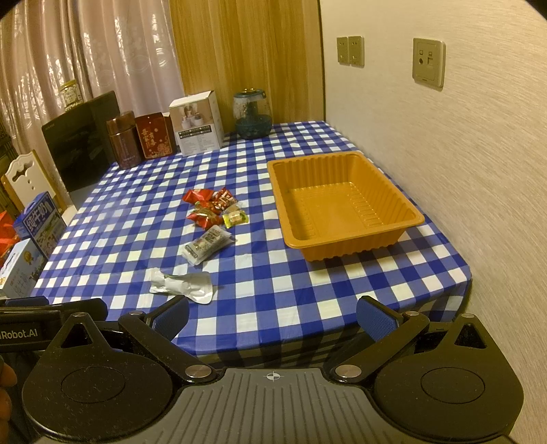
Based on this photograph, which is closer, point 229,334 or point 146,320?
point 146,320

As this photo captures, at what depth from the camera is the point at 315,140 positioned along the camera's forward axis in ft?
2.542

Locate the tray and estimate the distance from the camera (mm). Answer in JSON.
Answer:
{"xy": [386, 240], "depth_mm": 376}

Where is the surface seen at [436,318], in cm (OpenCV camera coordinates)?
(27.3, 13.6, 34.8)

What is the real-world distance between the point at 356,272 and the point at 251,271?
16.1 centimetres

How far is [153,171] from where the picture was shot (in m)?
0.750

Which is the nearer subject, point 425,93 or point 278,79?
point 425,93

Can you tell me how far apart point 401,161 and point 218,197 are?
42.0 cm

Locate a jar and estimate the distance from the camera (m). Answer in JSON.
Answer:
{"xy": [252, 114], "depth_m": 0.776}

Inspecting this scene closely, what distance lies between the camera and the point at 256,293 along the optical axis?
1.192 ft

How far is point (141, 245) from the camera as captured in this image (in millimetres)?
477

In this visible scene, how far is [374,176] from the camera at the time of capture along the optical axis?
0.468 metres

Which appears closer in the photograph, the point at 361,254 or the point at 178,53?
the point at 361,254

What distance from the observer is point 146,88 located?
1398 millimetres

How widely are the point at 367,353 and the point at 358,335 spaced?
0.299 m

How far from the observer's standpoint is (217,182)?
0.630 metres

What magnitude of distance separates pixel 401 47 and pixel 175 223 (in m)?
0.610

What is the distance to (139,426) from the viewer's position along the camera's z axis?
0.115ft

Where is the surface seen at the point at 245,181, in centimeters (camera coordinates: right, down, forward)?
(-6.5, -13.5, 61.8)
